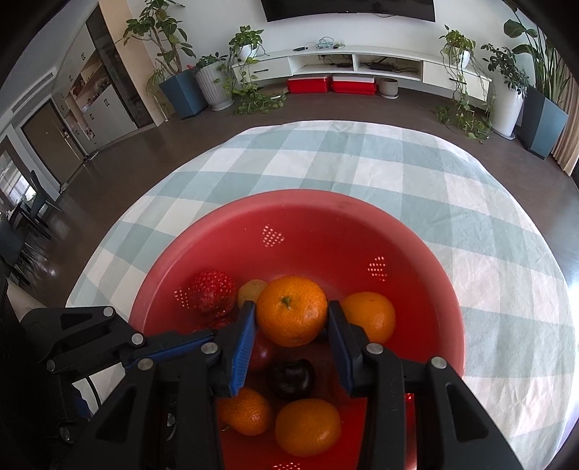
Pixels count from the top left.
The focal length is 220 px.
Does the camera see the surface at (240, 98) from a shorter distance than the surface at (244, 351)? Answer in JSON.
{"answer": false}
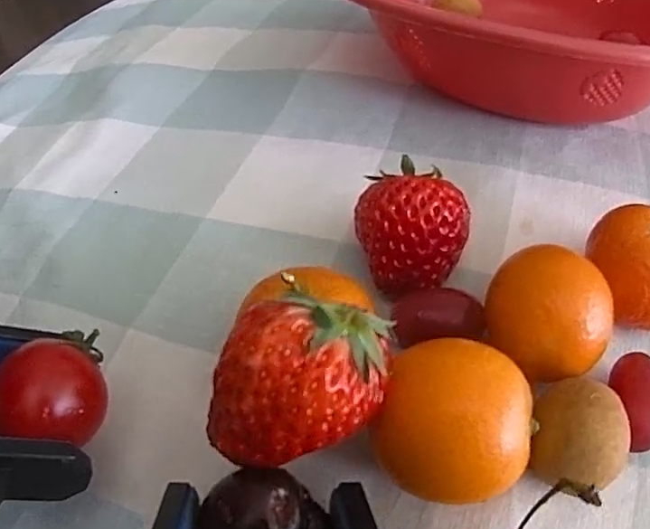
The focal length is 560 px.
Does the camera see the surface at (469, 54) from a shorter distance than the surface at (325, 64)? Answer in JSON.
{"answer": true}
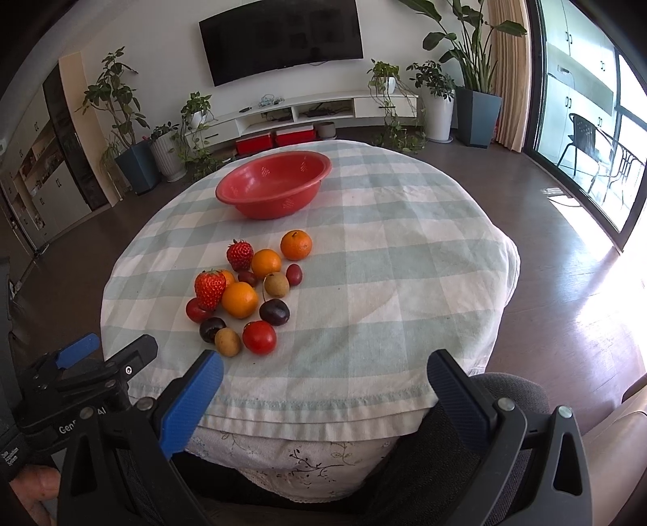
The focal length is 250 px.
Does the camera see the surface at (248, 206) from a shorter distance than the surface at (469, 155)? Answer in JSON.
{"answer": true}
